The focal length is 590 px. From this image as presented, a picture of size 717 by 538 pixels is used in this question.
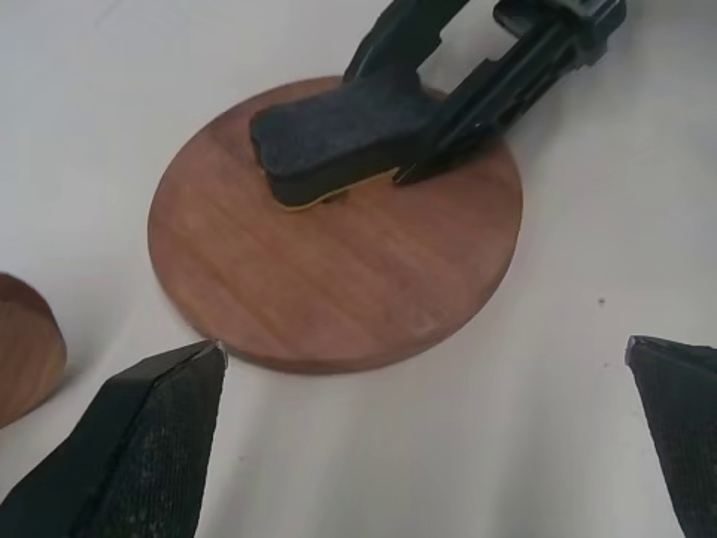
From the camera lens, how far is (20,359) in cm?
17.6

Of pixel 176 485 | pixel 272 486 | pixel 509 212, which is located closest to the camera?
pixel 176 485

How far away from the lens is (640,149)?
0.23 metres

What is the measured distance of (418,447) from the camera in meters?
0.18

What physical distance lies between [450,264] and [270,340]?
0.07m

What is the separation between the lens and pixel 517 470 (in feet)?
0.55

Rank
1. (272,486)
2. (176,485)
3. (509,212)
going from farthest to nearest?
1. (509,212)
2. (272,486)
3. (176,485)

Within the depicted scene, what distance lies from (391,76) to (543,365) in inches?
4.82

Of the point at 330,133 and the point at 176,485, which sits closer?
the point at 176,485

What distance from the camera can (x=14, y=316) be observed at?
0.16 meters

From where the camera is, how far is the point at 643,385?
97 mm

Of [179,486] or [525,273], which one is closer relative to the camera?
[179,486]

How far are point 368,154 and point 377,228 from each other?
27 millimetres

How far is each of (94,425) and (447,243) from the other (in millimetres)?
152

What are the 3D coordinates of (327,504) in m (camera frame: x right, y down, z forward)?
(-0.009, 0.070, 0.170)

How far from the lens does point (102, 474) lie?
62mm

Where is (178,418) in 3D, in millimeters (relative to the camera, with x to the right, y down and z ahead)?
(-25, 21, 82)

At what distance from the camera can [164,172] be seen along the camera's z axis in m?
0.25

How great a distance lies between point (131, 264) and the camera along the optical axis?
0.23 metres

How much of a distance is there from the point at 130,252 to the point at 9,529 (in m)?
0.19

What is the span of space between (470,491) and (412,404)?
32 mm

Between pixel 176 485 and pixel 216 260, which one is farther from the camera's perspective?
pixel 216 260

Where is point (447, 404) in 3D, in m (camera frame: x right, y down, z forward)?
(0.028, 0.043, 0.183)
